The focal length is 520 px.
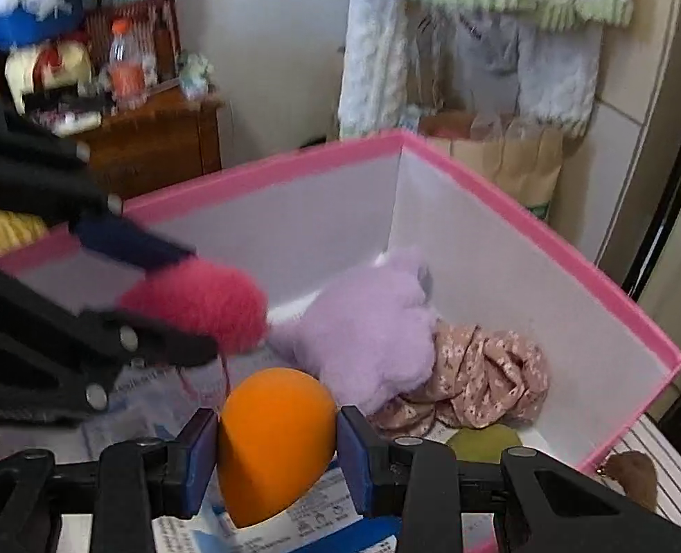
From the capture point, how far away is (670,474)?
0.244 m

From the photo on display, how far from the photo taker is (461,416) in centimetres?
22.2

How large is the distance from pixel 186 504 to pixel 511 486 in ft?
0.217

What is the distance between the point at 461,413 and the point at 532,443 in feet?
0.202

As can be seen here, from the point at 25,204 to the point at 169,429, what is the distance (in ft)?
0.468

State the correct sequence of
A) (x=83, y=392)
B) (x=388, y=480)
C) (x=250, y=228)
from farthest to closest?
(x=250, y=228) → (x=83, y=392) → (x=388, y=480)

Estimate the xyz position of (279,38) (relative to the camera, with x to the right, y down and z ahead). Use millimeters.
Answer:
(-144, -627, 1250)

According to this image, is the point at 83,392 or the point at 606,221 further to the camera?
the point at 606,221

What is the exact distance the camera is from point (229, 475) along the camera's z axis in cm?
14.4

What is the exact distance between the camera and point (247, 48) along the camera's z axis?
1.229 metres

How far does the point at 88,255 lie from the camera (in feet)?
0.725

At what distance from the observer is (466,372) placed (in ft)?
0.743

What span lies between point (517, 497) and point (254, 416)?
0.292 ft

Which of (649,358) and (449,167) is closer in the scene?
(649,358)

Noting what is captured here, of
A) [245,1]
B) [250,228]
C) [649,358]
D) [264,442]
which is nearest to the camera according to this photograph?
[264,442]

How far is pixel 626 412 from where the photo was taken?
199 mm

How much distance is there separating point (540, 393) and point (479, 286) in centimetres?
6.9

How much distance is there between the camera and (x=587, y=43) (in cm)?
86.9

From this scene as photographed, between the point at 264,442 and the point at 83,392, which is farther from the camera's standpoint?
the point at 264,442

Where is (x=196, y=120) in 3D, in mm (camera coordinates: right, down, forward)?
(-265, -299, 918)

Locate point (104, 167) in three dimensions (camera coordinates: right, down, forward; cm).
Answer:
(-43.6, -21.0, 88.5)

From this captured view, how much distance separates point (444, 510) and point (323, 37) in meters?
1.393

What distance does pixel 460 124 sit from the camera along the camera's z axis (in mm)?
1011
